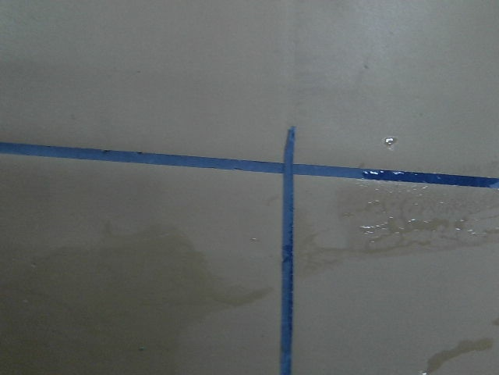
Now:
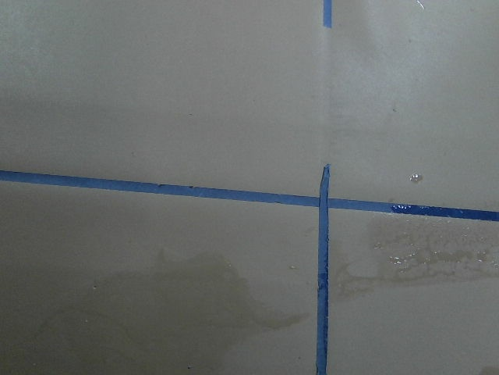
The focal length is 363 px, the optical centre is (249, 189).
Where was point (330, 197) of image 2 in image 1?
[295, 162]
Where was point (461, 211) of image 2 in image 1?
[437, 175]
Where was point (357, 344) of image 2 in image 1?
[324, 319]
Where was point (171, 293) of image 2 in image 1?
[119, 270]
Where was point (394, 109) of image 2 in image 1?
[366, 66]
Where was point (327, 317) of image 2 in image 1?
[291, 292]
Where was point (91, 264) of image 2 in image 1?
[28, 240]
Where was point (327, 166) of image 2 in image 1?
[291, 128]
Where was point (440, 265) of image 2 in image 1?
[414, 233]
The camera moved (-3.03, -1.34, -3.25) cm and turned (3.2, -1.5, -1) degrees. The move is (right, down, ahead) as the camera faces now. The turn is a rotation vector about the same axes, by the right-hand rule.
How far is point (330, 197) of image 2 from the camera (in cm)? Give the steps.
Match in image 1: (295, 162)
Lens distortion: small
With the camera's turn undone = (295, 162) rotated by (-3.2, 1.5, 1) degrees = (305, 183)
Disparity in x = 305 − 330 = -25 px
Pixels from centre = 305 − 249 = 56 px
Depth = (focal length × move right − pixels from centre × move ahead) ÷ disparity = (363 × (-3.03) − 56 × (-3.25)) ÷ (-25) = (-1099.89 − (-182)) ÷ (-25) = -917.89 ÷ (-25) = 36.7 cm
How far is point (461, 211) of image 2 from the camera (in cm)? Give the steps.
Match in image 1: (437, 175)
Lens distortion: small
With the camera's turn undone = (437, 175) rotated by (-3.2, 1.5, 1) degrees = (449, 199)
Disparity in x = 449 − 461 = -12 px
Pixels from centre = 449 − 249 = 200 px
Depth = (focal length × move right − pixels from centre × move ahead) ÷ disparity = (363 × (-3.03) − 200 × (-3.25)) ÷ (-12) = (-1099.89 − (-650)) ÷ (-12) = -449.89 ÷ (-12) = 37.5 cm
